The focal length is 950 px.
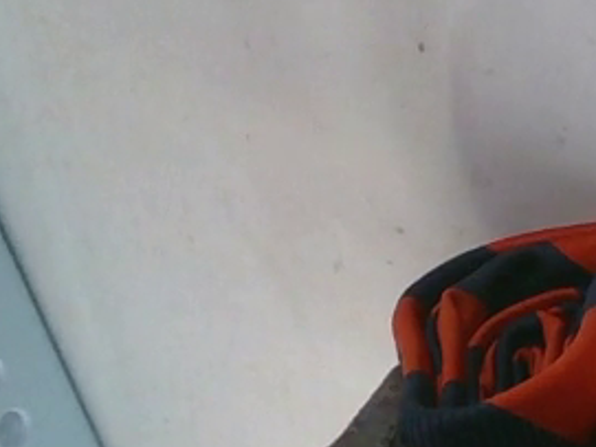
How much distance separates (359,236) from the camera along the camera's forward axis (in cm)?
19.0

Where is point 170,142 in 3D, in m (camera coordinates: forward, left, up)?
(0.205, 0.024, 0.016)

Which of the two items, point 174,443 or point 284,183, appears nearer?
point 284,183

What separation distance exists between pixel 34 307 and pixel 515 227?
0.430 ft

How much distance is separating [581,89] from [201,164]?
8.4 centimetres

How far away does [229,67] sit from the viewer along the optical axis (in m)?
0.188

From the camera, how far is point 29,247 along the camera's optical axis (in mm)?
244

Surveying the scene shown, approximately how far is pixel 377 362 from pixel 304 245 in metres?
0.030

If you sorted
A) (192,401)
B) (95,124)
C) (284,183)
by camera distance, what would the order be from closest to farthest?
(284,183) → (95,124) → (192,401)

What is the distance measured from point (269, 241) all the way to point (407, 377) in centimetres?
7.5

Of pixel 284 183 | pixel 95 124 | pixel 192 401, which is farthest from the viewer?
pixel 192 401

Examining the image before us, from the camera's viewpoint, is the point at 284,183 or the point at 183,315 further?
the point at 183,315

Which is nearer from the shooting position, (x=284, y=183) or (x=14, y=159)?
(x=284, y=183)

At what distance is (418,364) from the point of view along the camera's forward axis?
136 millimetres

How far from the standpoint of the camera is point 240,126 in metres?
0.193

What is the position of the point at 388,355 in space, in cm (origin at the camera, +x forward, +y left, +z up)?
(20.1, -1.9, -2.8)

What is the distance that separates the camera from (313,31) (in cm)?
17.4

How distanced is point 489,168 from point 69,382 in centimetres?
14.1

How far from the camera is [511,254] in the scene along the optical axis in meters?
0.156

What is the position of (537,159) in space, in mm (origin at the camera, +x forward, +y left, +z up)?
(160, -41, 11)

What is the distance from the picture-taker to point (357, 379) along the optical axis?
209 millimetres

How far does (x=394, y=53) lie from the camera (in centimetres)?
16.7

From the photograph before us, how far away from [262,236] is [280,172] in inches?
0.67
